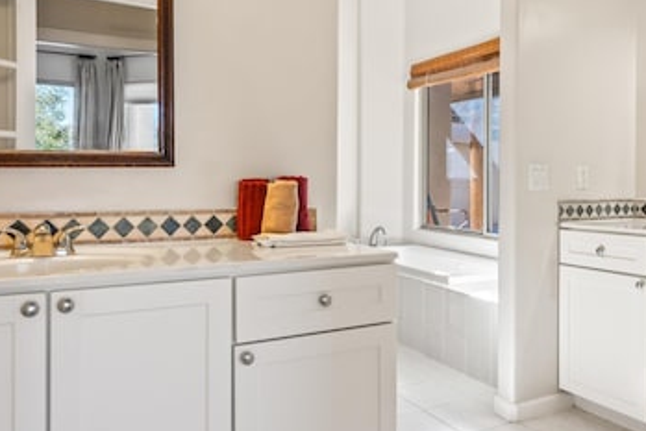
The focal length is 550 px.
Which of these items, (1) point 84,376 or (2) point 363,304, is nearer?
(1) point 84,376

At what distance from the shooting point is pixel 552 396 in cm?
260

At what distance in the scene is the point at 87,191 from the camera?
1.73 m

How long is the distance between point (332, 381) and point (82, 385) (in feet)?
2.00

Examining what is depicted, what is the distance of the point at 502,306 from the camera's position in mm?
2567

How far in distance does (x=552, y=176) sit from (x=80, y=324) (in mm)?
2102

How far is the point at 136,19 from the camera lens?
174cm

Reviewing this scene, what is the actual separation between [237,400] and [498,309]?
1.65 m

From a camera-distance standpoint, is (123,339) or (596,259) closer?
(123,339)

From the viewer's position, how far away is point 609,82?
266 centimetres

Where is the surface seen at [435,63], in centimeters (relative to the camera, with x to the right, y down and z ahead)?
(87, -116, 412)

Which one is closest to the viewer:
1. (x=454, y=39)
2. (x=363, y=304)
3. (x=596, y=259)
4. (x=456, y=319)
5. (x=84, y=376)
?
(x=84, y=376)

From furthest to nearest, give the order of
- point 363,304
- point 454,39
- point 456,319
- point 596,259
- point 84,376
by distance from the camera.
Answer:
1. point 454,39
2. point 456,319
3. point 596,259
4. point 363,304
5. point 84,376

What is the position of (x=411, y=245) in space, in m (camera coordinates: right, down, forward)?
(0.75, 0.24, 4.52)

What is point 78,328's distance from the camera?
1.25 m

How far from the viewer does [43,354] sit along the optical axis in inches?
48.2

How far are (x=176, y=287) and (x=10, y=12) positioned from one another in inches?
38.4

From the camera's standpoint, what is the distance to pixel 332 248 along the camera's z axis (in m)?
1.62

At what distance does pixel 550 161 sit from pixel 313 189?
1.22 m

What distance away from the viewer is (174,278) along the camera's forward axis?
1.33 meters

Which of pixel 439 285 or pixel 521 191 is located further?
pixel 439 285

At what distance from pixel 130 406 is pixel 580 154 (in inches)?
88.7

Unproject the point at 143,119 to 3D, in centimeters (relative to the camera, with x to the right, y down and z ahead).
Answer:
(-56, -30, 177)
